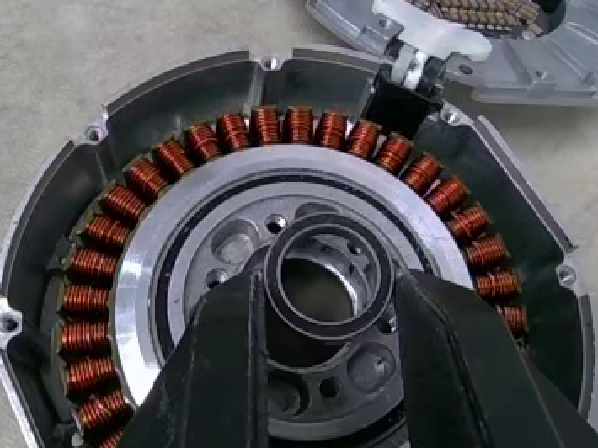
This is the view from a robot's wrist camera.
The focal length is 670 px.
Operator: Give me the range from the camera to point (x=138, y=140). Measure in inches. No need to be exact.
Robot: Approximately 5 inches.
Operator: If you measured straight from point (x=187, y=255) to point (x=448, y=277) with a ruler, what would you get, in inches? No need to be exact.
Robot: Approximately 2 inches.
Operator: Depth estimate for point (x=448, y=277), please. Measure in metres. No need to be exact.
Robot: Approximately 0.12 metres.
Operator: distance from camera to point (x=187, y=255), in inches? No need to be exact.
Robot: Approximately 4 inches.
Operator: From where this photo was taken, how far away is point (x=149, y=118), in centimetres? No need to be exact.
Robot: Approximately 12 centimetres.
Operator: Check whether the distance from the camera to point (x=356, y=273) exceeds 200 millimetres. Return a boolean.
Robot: False
